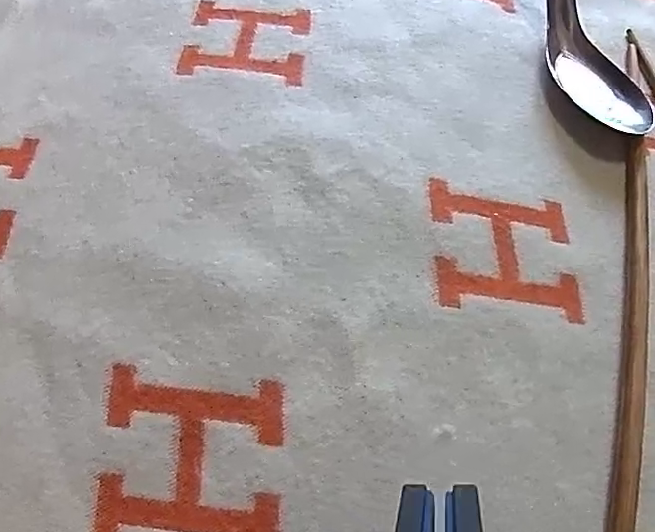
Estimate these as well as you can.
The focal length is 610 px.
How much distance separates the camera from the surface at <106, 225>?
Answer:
6.8 inches.
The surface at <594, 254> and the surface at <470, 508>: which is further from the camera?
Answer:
The surface at <594, 254>.
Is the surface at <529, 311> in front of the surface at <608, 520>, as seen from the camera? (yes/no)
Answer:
No.
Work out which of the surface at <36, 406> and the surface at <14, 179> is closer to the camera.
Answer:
The surface at <36, 406>.
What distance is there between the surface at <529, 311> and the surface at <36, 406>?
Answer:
5.5 inches.
